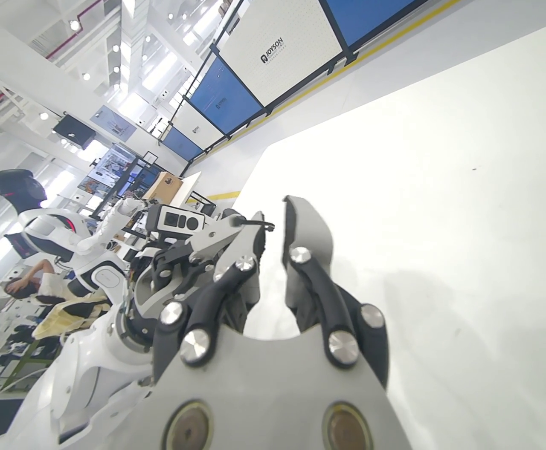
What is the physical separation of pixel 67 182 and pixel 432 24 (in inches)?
231.82

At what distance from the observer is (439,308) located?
187 mm

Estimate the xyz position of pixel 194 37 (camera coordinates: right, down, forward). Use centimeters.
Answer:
(-191.8, -358.7, 392.4)

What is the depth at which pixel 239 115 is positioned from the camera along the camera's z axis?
10.935 feet

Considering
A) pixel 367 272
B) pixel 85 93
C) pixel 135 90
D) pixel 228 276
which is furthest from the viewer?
pixel 135 90

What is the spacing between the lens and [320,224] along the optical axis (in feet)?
0.338

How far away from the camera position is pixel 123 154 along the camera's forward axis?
4092 millimetres

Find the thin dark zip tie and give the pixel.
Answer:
(257,222)

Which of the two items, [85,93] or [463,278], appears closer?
[463,278]

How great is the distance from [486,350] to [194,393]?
225mm

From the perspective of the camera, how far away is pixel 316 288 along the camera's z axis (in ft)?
0.239

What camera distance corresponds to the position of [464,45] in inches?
47.91

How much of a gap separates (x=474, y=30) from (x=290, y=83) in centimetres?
188.3

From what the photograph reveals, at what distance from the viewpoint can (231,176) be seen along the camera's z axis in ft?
9.348

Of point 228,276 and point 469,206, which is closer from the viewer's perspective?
point 228,276

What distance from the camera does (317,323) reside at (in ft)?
0.231

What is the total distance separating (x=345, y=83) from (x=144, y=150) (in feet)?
15.073

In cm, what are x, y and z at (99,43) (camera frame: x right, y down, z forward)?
(-341.0, -304.2, 341.5)
